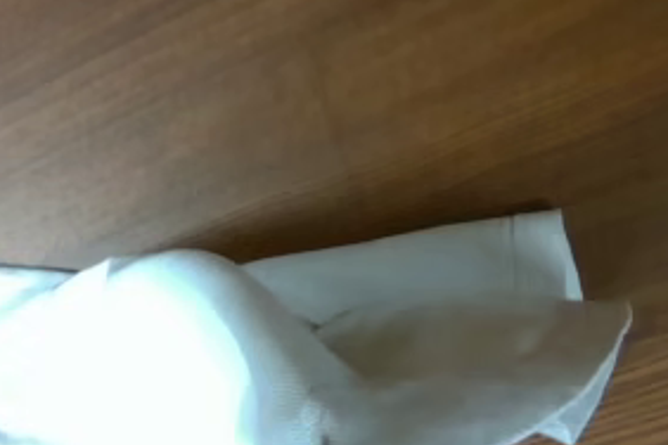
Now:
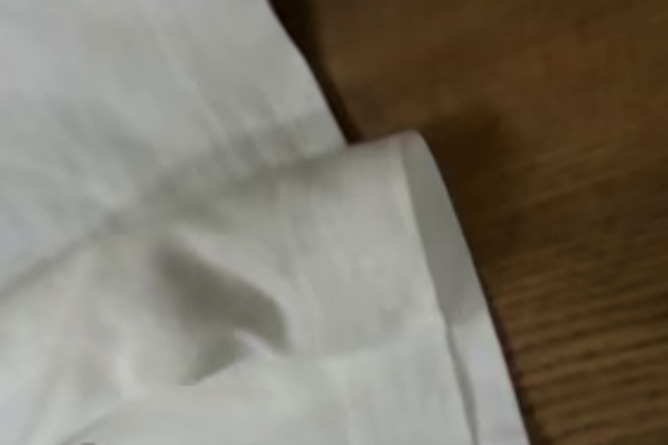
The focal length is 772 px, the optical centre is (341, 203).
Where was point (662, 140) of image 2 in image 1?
[505, 45]
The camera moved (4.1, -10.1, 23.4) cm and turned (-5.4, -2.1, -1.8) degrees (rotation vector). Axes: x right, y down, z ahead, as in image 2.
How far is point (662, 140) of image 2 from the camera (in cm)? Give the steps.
In image 1: (505, 45)
Lens distortion: small
Without the rotation = (505, 45) rotated by (5.4, 2.1, 1.8) degrees = (545, -28)
Disparity in y = -28 - 140 = -168 px
Pixels from centre = -28 - 203 = -231 px
Depth = (focal length · move down - pixels from centre · move ahead) / disparity = (772 · (-10.1) - (-231) · 23.4) / (-168) = (-7797.2 - (-5405.4)) / (-168) = -2391.8 / (-168) = 14.2 cm
